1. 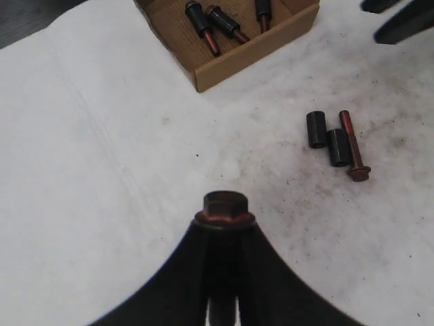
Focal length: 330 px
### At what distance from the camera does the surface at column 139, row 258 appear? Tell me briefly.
I'd say 11.8 inches.

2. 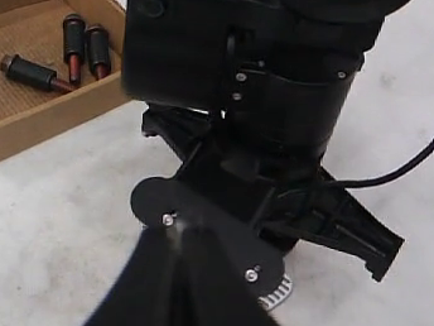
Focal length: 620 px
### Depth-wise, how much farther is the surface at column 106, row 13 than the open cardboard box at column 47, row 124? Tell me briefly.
Close to 3.4 inches.

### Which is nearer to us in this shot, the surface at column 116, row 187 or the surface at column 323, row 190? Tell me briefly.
The closer one is the surface at column 323, row 190.

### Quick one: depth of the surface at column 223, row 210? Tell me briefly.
Maybe 11.6 inches.

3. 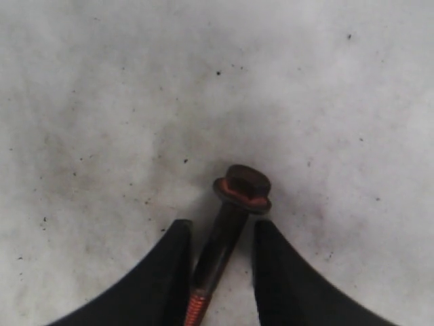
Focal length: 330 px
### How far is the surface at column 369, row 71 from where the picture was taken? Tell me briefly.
It's 4.3 inches away.

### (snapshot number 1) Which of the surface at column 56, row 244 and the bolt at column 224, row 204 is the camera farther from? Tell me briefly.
The more distant is the surface at column 56, row 244.

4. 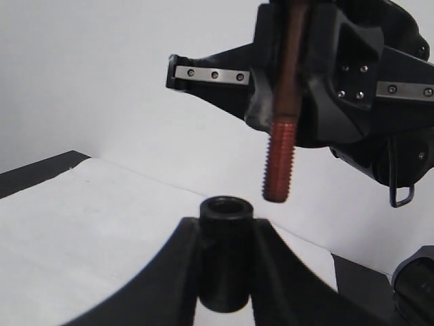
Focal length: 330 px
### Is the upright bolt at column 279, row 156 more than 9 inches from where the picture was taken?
Nope

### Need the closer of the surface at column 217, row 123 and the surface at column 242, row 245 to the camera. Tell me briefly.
The surface at column 242, row 245 is closest.

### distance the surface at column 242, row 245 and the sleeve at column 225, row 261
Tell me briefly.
The distance is about 0.3 inches.

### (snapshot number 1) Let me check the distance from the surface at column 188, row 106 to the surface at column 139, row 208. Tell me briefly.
Just about 4.6 inches.

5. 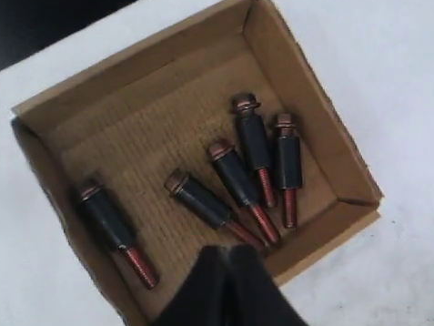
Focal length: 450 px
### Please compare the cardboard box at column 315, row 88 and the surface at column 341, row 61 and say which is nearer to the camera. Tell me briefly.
It looks like the cardboard box at column 315, row 88 is nearer.

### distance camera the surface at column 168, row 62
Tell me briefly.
Depth: 11.6 inches.

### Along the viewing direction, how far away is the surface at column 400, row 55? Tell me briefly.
Around 13.0 inches.

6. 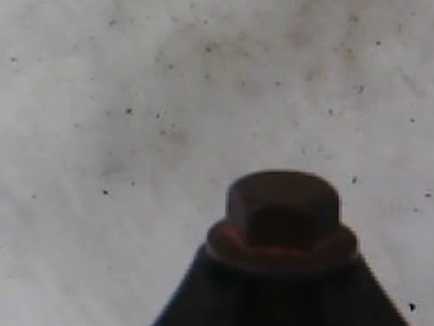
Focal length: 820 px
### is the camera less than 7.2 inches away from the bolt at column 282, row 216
Yep

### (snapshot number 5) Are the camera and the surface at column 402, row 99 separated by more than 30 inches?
Nope

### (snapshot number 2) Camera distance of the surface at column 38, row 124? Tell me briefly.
Depth: 17.2 inches.

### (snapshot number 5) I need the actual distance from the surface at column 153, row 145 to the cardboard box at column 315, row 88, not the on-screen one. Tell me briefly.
approx 4.3 inches

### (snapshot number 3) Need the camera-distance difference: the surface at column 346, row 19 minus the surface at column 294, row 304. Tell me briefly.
Roughly 1.6 inches.

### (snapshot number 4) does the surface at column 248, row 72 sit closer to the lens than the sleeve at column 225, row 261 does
Nope

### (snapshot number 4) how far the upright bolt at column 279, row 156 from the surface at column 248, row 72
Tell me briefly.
Approximately 3.4 inches.

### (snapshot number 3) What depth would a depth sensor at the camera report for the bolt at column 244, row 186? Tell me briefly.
4.2 inches, roughly.

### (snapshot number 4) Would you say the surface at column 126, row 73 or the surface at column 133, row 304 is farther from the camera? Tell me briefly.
I think the surface at column 126, row 73.

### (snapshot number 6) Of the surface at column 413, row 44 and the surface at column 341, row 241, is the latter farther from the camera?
Nope

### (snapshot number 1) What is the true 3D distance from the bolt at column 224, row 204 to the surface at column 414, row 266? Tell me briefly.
10.2 inches or so.

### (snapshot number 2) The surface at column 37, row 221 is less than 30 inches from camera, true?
Yep

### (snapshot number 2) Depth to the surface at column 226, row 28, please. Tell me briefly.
About 10.3 inches from the camera.

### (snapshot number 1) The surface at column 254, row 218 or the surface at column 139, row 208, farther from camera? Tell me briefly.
the surface at column 139, row 208

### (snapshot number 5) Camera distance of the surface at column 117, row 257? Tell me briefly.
Roughly 11.2 inches from the viewpoint.

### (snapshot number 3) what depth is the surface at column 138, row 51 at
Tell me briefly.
Maybe 4.7 inches.

